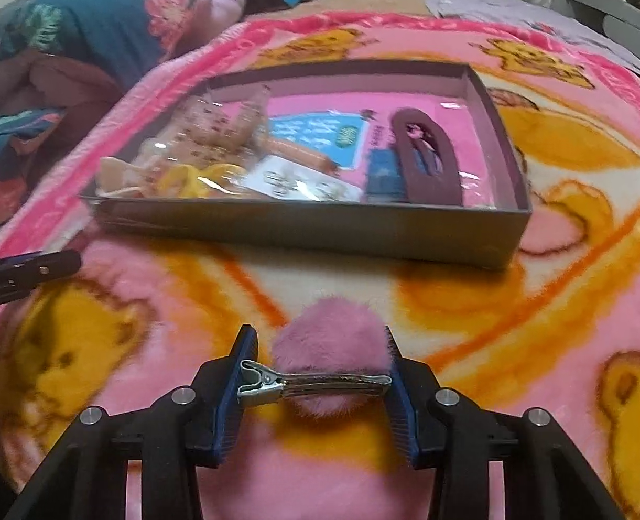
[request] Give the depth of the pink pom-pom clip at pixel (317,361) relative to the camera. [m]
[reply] It's about 0.095m away.
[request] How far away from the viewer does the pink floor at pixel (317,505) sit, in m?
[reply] It's about 0.094m away.
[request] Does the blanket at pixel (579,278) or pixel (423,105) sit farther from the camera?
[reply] That's pixel (423,105).
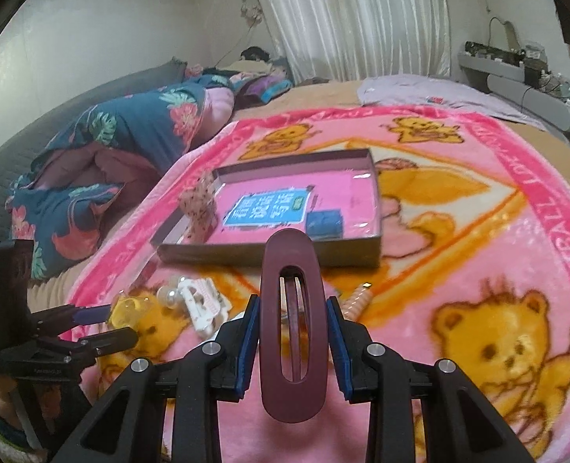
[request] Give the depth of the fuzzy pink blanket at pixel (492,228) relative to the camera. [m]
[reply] It's about 0.220m away.
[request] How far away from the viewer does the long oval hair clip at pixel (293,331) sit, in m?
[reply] It's about 0.115m away.
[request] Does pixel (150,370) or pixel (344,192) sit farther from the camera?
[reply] That's pixel (344,192).
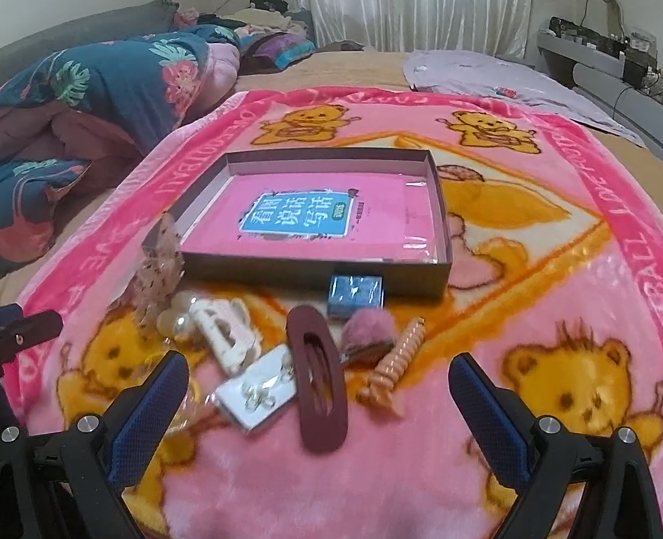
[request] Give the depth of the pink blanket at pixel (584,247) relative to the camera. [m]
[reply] It's about 0.298m away.
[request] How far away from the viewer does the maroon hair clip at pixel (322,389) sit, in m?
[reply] It's about 0.202m away.
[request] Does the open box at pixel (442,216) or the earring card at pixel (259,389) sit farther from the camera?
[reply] That's the open box.
